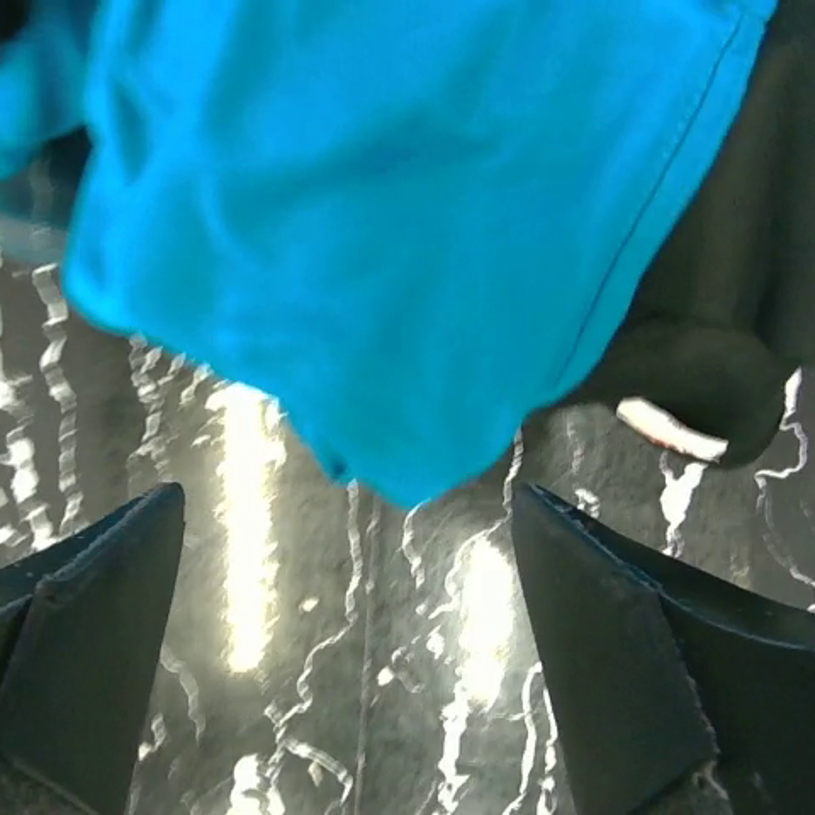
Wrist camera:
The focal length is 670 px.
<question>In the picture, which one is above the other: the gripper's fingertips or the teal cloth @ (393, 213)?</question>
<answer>the teal cloth @ (393, 213)</answer>
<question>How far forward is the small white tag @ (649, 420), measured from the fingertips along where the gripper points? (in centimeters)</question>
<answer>around 3.8 cm</answer>
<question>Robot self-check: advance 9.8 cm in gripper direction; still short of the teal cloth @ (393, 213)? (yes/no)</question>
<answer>no</answer>
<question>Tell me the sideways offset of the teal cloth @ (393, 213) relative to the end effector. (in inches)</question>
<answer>right: 0.4 in</answer>
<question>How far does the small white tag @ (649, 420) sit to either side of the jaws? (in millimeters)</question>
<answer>right: 86 mm</answer>
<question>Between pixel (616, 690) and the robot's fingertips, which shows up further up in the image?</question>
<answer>the robot's fingertips</answer>
